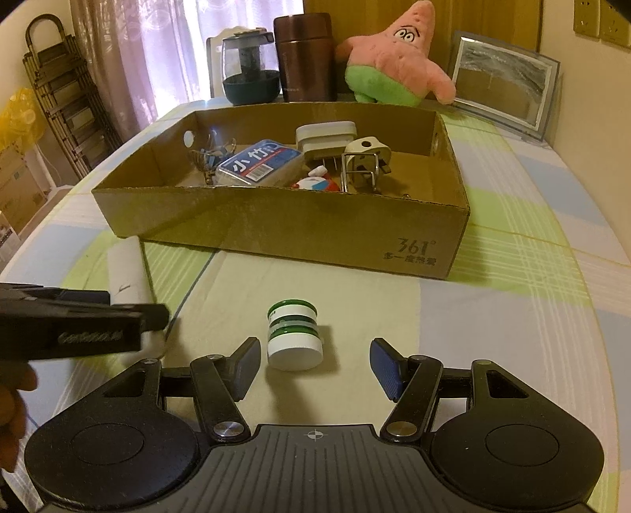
> How far off is the blue plastic case near (258, 162) from whoever took this picture? Give it in millimeters.
273 millimeters
> How far is the point at (499, 206) located from the blue plastic case near (258, 162)? Give it in millimeters.
259 millimeters
> Guess how far the pink star plush near (394, 59) is from the lens. Give it in millimeters.
386 millimeters
> Report the point-to-point distance between the pink star plush near (394, 59) and the point at (147, 321). Give it in millimeters.
507 millimeters
> Could you figure out which of the point at (189, 46) and the brown flask near (305, 55) is farther away?
the point at (189, 46)
